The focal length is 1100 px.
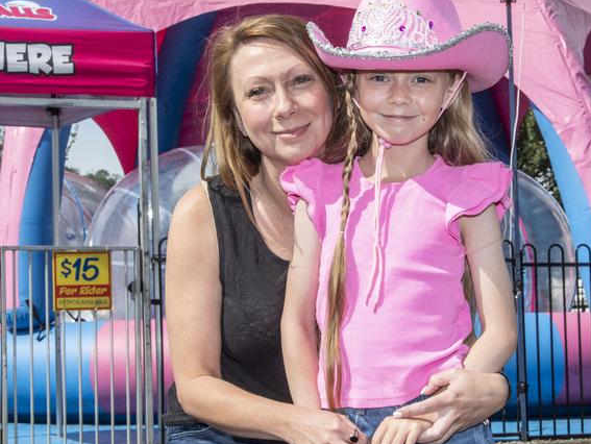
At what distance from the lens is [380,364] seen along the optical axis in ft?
7.00

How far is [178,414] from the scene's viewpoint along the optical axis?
2.40 m

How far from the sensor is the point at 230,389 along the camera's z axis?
2.20 meters

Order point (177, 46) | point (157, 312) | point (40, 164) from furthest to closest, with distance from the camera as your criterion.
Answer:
point (177, 46), point (40, 164), point (157, 312)

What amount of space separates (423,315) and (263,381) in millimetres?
453

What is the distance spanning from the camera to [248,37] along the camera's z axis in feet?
8.04

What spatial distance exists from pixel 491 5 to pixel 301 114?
9.15 meters

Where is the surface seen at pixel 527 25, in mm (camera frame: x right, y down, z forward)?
(2294, -1939, 10787)

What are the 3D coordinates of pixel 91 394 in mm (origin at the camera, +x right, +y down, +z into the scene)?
(-1693, 1429, 9098)

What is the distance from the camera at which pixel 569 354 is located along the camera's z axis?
943cm

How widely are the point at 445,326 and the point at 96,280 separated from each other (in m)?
5.37

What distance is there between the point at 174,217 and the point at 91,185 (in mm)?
18380

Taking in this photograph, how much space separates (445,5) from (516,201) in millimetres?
6532

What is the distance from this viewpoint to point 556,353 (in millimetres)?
9366

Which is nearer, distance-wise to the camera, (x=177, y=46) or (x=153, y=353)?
(x=153, y=353)

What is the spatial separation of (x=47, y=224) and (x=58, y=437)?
3.10 m

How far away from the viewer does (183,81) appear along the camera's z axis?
51.0 feet

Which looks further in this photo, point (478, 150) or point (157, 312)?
point (157, 312)

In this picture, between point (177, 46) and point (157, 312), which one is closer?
point (157, 312)

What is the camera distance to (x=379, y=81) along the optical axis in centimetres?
227

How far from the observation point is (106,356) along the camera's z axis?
358 inches

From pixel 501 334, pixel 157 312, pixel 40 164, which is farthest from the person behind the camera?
pixel 40 164

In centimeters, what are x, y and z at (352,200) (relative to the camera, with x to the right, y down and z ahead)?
(12, -4, 224)
